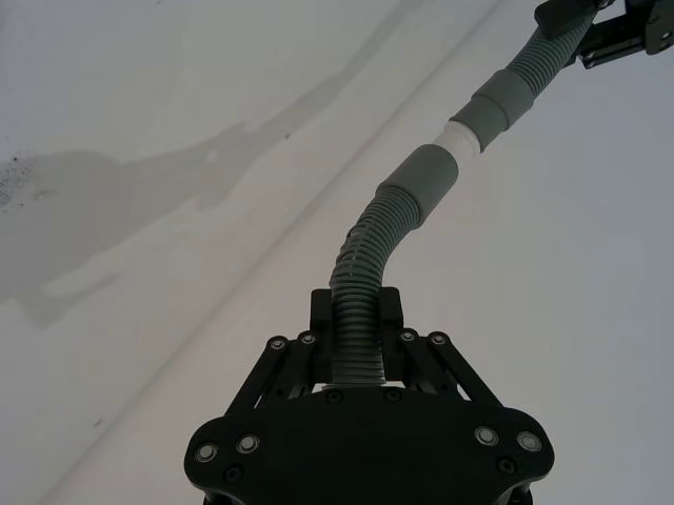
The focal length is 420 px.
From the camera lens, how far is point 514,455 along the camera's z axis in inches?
4.04

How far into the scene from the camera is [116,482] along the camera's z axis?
0.371 m

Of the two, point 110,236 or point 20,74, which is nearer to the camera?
point 20,74

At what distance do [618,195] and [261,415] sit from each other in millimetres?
566

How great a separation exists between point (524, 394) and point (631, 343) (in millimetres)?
149

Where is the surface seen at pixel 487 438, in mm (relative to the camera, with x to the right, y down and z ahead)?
(38, 48, 107)

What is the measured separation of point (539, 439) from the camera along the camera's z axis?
0.107m

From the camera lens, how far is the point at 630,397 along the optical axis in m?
0.480

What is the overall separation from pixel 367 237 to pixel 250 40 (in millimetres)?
103

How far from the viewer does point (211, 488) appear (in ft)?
0.315

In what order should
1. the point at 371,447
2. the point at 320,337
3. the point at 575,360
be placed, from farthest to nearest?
the point at 575,360, the point at 320,337, the point at 371,447

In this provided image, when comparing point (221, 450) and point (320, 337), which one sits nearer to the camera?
point (221, 450)

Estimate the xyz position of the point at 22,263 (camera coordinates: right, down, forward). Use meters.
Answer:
(-0.130, 0.005, 0.168)

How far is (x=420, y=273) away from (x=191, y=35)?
1.217ft

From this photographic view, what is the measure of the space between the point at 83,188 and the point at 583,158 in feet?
1.821

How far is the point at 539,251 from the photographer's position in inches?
19.37

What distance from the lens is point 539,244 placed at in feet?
1.621

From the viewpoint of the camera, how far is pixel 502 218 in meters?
0.500

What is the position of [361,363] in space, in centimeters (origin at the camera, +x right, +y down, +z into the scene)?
(0.9, 4.3, 16.2)

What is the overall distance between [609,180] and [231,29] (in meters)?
0.524

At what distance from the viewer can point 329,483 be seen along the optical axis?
96mm

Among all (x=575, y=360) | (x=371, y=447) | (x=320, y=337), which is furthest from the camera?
(x=575, y=360)
